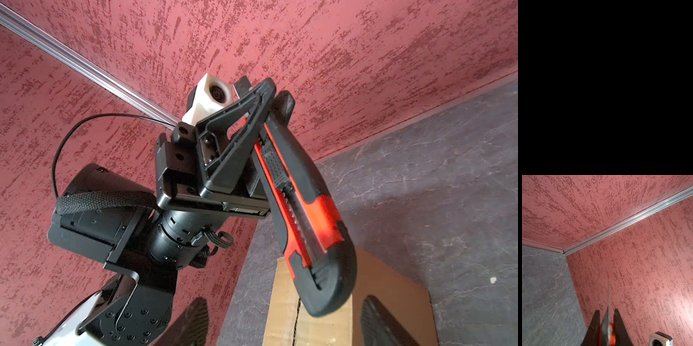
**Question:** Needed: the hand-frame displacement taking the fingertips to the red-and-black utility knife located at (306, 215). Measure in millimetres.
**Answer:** 15 mm to the right, 18 mm up, 38 mm forward

